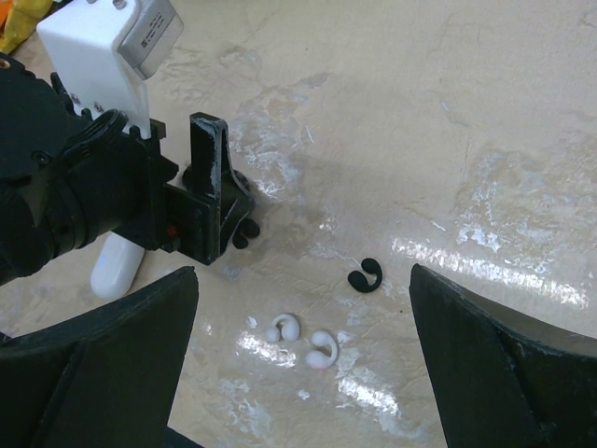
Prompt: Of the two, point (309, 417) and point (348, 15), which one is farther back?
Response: point (348, 15)

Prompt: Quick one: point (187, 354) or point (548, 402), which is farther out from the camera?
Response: point (187, 354)

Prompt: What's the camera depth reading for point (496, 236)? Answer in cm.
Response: approximately 26.5 centimeters

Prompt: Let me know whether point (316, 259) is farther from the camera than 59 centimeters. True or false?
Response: false

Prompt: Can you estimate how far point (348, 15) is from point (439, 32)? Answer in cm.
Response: approximately 8.6 centimeters

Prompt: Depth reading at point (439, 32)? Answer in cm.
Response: approximately 30.9 centimeters

